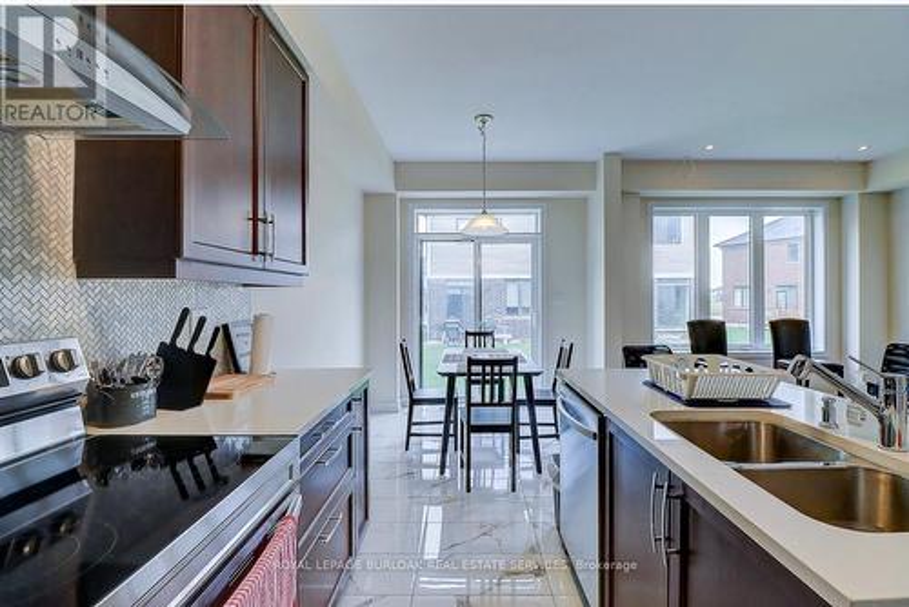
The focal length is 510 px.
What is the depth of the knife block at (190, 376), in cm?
174.7
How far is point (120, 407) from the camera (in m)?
1.47
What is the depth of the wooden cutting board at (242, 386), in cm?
208.2
